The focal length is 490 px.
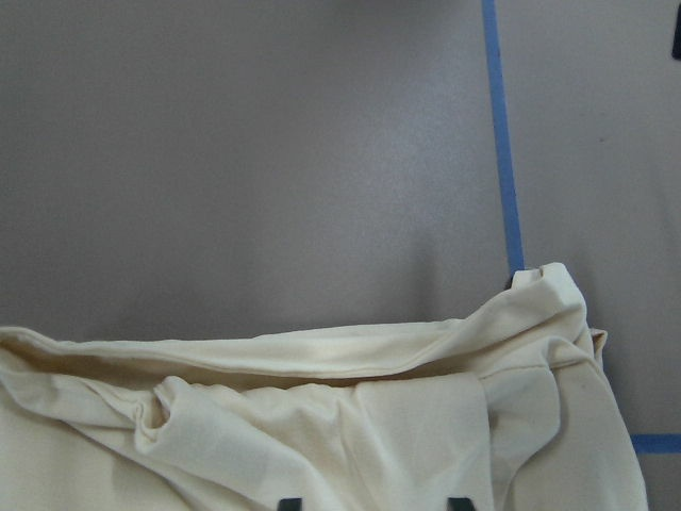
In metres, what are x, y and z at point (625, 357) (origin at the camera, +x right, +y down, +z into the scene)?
(0.161, 0.056, 0.280)

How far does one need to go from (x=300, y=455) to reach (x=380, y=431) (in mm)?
36

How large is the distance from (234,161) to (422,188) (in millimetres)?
105

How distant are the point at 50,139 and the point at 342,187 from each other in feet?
0.48

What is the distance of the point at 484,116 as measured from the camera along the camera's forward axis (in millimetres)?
308

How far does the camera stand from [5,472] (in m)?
0.18

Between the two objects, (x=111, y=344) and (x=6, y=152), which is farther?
(x=6, y=152)

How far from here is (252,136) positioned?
26.6 cm

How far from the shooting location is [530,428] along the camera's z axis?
8.97 inches

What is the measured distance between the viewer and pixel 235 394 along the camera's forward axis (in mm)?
206

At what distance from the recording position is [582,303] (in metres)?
0.25

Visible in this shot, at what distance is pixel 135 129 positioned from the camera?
25.1cm

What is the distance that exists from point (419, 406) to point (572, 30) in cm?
29.3

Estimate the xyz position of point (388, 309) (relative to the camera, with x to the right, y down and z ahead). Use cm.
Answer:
(2.5, 2.6, 25.5)

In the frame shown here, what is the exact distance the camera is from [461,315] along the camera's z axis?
26.4cm

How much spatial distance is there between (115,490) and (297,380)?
0.08 meters

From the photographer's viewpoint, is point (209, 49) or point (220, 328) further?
point (209, 49)

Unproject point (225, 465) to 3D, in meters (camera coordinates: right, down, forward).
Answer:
(-0.044, 0.079, 0.188)

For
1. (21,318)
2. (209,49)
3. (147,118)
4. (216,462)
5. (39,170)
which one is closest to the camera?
(216,462)

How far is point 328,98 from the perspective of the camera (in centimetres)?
28.5

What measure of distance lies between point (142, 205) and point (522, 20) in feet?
0.92

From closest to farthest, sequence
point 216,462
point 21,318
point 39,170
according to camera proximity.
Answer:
point 216,462, point 21,318, point 39,170

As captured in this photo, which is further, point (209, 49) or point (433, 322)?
point (209, 49)
